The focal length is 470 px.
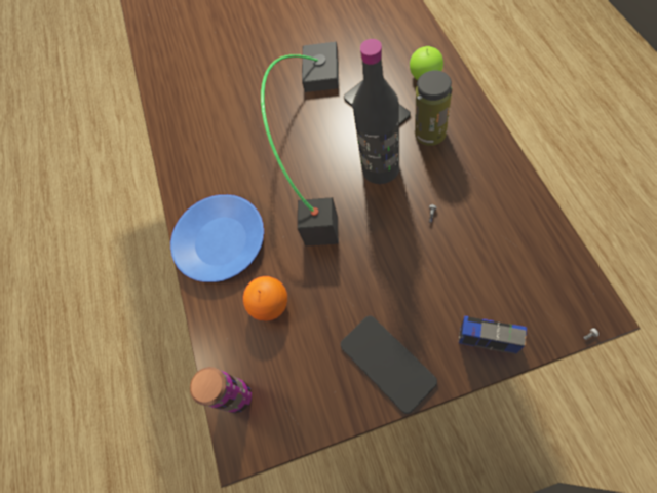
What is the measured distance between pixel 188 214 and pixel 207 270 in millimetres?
127

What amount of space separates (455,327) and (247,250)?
39.8 centimetres

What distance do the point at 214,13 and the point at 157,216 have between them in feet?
3.730

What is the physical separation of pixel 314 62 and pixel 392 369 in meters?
0.664

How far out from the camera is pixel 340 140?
966 mm

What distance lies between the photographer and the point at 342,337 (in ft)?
2.614

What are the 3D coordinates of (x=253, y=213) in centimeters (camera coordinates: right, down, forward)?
(-14.5, -6.4, 90.0)

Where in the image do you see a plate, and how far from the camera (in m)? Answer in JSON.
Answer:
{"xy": [217, 238], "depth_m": 0.908}

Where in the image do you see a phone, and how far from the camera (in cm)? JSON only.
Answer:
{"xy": [388, 365], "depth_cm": 75.9}

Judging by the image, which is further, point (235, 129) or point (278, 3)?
point (278, 3)

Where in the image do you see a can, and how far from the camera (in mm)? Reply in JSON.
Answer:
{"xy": [220, 390], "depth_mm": 655}

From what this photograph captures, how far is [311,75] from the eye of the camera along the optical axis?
1.006m

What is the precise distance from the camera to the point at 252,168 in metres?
0.969

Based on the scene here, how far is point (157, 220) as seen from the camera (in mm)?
2100

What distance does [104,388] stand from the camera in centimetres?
181.4

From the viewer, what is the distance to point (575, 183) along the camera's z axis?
6.158 ft

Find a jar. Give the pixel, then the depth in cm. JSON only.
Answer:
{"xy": [432, 107], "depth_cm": 82.1}

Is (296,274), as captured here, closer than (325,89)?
Yes

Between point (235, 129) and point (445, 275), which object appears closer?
point (445, 275)

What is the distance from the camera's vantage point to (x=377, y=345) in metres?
0.774

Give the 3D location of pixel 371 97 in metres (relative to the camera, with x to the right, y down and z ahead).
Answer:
(0.065, -0.228, 0.714)
